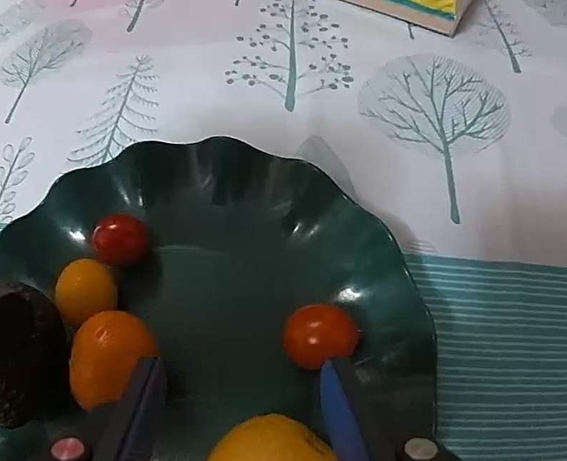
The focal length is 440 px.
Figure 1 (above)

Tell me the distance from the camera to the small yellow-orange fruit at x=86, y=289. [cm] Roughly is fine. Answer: 18
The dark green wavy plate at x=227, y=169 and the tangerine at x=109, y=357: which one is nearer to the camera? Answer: tangerine
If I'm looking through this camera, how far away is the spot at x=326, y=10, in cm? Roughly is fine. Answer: 30
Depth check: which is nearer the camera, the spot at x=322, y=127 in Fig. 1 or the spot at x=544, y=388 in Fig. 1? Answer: spot at x=544, y=388 in Fig. 1
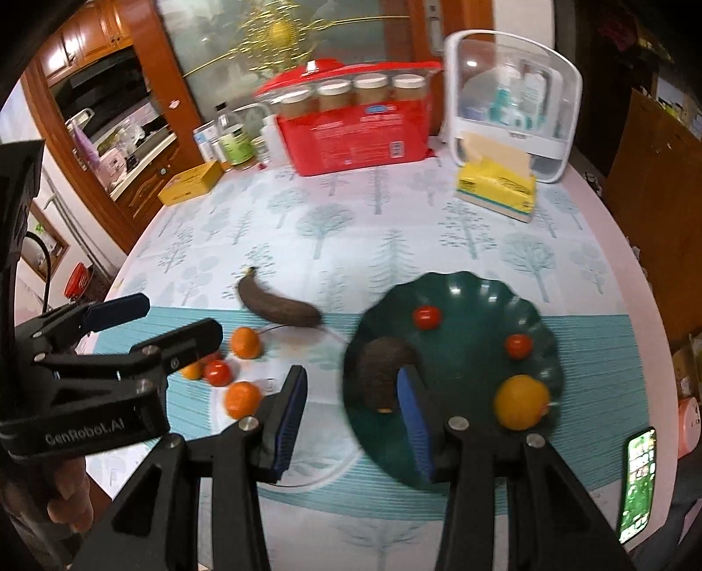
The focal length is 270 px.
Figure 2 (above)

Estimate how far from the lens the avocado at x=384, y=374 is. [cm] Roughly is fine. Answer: 22
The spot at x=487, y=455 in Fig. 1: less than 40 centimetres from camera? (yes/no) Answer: yes
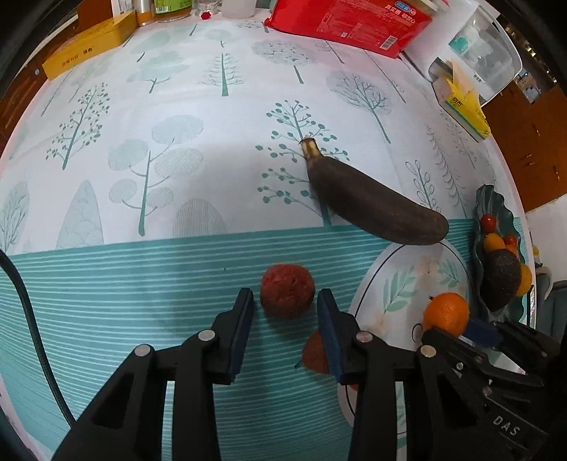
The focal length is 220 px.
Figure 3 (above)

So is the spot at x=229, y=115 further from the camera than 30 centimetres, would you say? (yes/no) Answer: no
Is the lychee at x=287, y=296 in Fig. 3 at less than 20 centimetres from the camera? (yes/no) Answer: yes
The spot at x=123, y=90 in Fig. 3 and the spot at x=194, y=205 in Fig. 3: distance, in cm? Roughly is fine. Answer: 17
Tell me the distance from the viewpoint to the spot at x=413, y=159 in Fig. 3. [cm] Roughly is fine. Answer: 19
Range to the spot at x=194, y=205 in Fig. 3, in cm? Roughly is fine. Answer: 13
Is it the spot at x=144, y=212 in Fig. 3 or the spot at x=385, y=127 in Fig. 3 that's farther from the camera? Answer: spot at x=385, y=127 in Fig. 3
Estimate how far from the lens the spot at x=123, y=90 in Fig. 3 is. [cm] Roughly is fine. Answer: 14
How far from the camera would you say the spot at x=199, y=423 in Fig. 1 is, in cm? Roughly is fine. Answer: 17
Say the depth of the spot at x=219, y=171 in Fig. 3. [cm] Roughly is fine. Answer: 14
